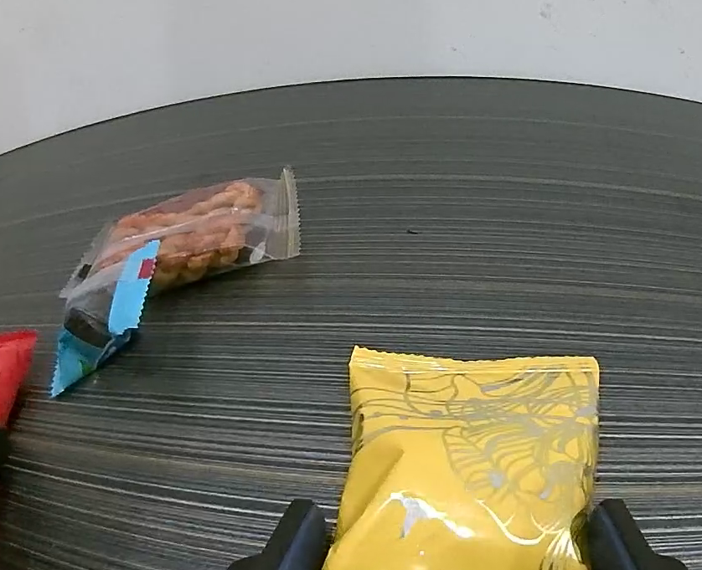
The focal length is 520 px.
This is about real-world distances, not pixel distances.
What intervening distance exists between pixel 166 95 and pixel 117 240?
9.84 inches

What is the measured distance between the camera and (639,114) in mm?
288

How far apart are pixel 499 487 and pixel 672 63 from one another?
33.9 cm

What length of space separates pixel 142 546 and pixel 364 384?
8.0 cm

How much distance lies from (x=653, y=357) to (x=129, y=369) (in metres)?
0.180

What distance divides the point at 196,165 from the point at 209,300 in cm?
13.1

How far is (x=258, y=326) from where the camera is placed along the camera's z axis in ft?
0.590

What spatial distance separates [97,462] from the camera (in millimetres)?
148

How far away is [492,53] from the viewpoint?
33.0cm

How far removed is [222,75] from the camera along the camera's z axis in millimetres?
383

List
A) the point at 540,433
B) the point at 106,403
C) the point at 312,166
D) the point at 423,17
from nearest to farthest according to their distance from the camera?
1. the point at 540,433
2. the point at 106,403
3. the point at 312,166
4. the point at 423,17

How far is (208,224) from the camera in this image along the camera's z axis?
7.70 inches

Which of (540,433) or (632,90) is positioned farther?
(632,90)

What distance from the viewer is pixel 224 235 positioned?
193 mm

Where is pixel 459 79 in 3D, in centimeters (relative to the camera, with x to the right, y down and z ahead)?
(7.1, -15.1, 34.9)

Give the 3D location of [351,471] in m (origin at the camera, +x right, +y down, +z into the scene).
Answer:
(-0.001, 0.045, 0.121)

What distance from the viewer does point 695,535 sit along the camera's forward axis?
0.097 m

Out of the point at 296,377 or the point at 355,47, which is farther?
the point at 355,47

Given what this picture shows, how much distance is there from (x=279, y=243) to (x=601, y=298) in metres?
0.120

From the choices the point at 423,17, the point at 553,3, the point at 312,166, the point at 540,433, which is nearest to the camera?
the point at 540,433

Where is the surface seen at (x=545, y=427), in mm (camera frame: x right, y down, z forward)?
(48, 35, 117)

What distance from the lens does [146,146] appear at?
34.3cm

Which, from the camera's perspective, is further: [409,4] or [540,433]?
[409,4]
